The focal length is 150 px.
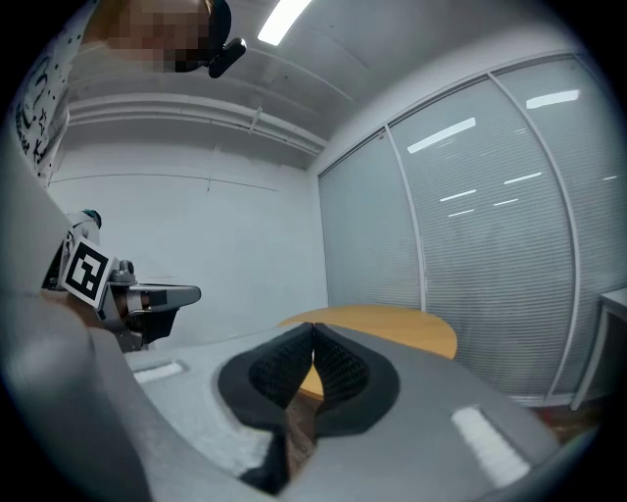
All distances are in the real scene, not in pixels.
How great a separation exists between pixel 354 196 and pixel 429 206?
79.1 centimetres

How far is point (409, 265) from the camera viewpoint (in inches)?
41.51

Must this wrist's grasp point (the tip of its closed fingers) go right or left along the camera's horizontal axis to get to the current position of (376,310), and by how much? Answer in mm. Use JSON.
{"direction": "right", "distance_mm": 485}

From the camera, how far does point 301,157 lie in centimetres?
230.2

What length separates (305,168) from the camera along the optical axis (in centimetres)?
229.9

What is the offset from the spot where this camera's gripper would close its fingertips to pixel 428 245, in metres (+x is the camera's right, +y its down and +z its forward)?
(0.847, -0.090, 0.825)

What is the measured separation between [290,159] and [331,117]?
934mm

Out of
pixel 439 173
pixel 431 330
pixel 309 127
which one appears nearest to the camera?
pixel 431 330

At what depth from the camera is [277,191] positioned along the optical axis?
1.935m

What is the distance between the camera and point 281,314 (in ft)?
5.513

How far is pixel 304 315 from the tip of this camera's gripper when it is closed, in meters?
1.083

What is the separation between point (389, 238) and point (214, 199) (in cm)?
187.9

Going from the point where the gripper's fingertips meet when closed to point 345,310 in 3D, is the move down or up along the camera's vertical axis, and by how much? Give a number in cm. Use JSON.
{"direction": "down", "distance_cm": 43.4}

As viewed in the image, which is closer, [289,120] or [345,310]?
[345,310]

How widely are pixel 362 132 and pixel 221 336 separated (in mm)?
2722

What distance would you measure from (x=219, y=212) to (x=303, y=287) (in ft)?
4.499

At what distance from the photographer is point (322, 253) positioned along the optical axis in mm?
1879

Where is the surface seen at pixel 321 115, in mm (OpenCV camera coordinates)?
(109, -2161, 1858)

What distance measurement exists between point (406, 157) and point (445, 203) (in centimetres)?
53.8

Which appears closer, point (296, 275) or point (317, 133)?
point (296, 275)

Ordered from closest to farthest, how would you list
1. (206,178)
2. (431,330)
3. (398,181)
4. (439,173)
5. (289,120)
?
(431,330) → (439,173) → (398,181) → (206,178) → (289,120)

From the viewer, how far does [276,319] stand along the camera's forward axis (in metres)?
1.636

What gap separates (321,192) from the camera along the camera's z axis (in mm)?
1979

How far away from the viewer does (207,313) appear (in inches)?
48.62

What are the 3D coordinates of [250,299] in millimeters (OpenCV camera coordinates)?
(-716, 543, 1511)

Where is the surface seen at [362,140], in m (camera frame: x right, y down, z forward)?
(0.534, -1.224, 1.374)

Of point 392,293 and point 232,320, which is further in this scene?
point 232,320
